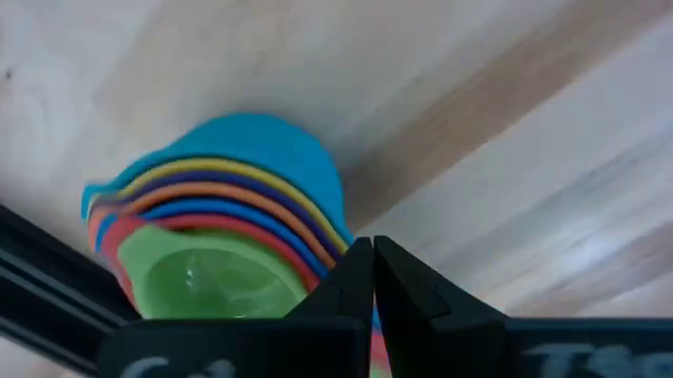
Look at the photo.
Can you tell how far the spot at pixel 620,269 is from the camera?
Roughly 19.6cm.
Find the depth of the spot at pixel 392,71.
Roughly 15.1cm.
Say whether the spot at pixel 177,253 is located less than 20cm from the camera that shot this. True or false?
True.
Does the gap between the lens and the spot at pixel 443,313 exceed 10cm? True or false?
False.
